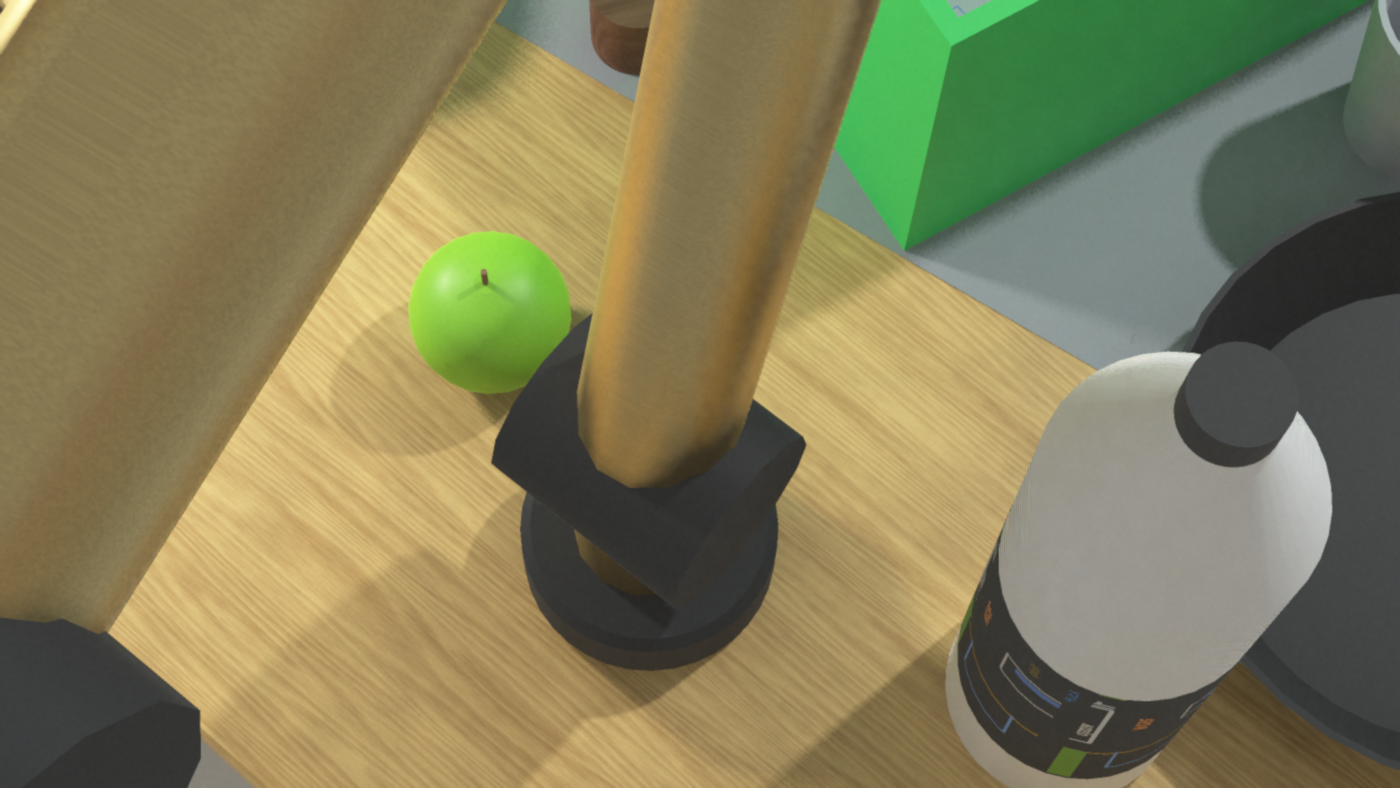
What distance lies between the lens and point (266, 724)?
0.93m

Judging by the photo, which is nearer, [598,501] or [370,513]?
[598,501]

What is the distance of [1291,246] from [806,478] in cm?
21.0

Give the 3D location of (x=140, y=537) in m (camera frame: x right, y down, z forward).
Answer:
(-0.075, 0.019, 0.331)

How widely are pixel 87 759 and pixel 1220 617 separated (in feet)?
1.50

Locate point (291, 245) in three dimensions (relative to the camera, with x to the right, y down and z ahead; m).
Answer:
(-0.054, -0.020, 0.329)

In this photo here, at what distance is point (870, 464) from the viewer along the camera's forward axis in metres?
0.97

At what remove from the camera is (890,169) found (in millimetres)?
972

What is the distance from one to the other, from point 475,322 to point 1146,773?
1.001ft

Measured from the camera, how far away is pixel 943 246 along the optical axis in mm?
1008

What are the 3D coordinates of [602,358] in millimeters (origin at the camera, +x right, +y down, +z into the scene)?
(-31, -11, 774)

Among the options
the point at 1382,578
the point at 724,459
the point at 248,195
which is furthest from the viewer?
the point at 1382,578

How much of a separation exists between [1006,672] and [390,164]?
52.4 cm

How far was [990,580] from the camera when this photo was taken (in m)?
0.82

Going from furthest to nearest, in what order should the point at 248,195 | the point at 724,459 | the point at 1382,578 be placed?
the point at 1382,578
the point at 724,459
the point at 248,195

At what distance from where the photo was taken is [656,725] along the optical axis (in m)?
0.94

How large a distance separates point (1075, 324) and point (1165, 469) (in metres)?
0.32

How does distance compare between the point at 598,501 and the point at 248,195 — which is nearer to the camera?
the point at 248,195

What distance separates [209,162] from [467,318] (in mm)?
615

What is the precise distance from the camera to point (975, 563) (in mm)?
960

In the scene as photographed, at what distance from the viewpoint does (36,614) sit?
0.32 m

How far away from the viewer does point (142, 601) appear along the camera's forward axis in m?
0.95
